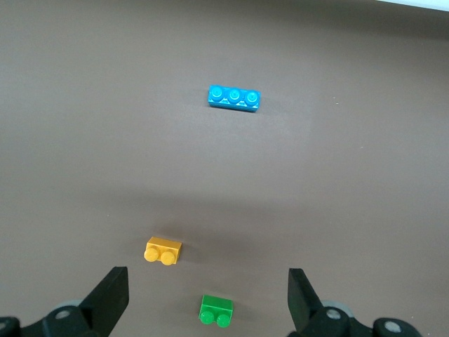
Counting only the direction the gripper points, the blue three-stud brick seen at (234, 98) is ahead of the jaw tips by 34.0 centimeters.
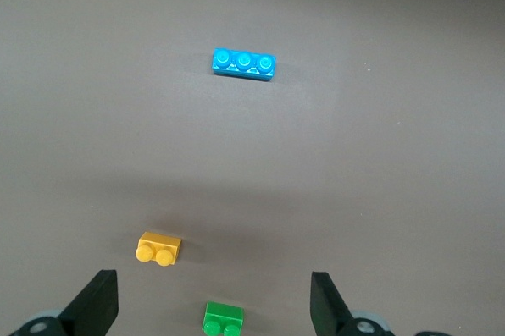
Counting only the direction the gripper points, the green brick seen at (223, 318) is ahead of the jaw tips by 34.7 centimeters.
